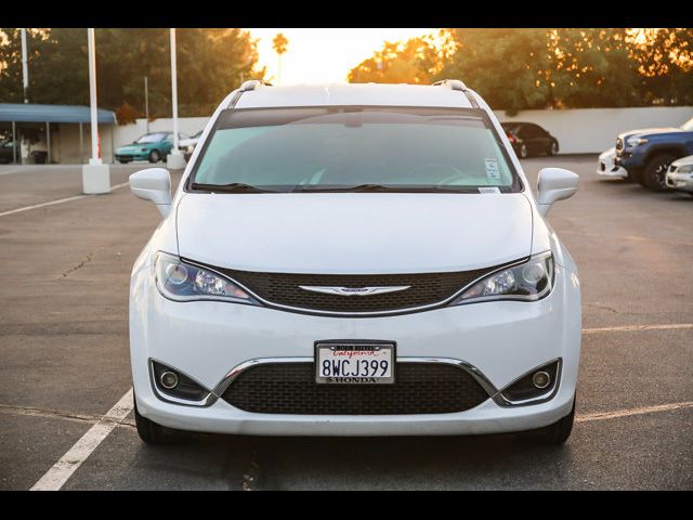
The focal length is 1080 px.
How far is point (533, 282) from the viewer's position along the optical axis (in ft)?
14.9

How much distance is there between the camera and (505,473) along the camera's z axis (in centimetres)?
462

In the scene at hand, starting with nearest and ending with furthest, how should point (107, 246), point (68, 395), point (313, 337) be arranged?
point (313, 337), point (68, 395), point (107, 246)

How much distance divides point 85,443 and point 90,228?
11242 millimetres

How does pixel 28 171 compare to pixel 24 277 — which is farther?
pixel 28 171

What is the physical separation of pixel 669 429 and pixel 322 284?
6.72 feet

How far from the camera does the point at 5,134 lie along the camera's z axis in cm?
5153

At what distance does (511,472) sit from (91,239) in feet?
34.5

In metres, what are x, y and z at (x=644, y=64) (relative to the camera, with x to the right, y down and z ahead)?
(14.06, -9.21, 50.91)

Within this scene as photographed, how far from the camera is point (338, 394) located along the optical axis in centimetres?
436

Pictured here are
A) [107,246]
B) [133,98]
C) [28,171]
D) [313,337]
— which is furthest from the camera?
[133,98]

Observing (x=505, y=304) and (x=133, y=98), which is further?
(x=133, y=98)

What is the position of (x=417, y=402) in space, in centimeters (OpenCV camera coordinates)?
(29, 58, 436)

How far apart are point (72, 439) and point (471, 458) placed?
6.21ft

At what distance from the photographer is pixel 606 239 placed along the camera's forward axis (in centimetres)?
1409

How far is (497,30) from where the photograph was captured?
153 ft

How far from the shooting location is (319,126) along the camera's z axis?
5.98 metres

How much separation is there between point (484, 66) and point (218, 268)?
44.2m

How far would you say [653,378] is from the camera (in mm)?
6359

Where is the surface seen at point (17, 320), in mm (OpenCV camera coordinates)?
(-2544, 465, 8359)

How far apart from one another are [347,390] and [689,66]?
4950 cm

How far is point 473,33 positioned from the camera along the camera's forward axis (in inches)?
1877

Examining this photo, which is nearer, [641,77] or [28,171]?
[28,171]
